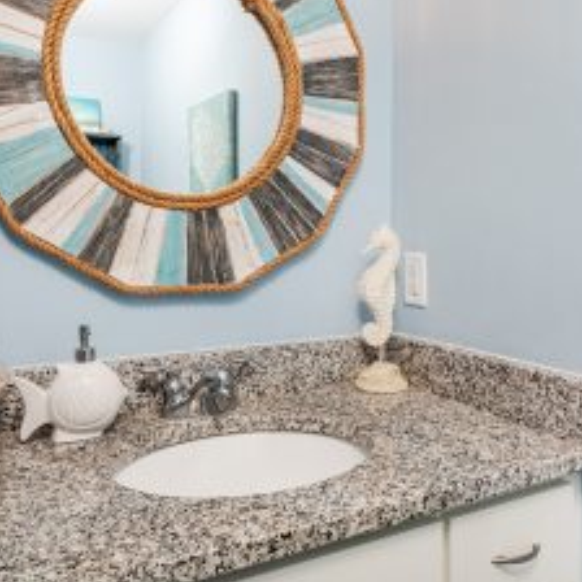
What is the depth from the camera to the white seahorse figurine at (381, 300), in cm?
131.4
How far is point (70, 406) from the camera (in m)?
1.003
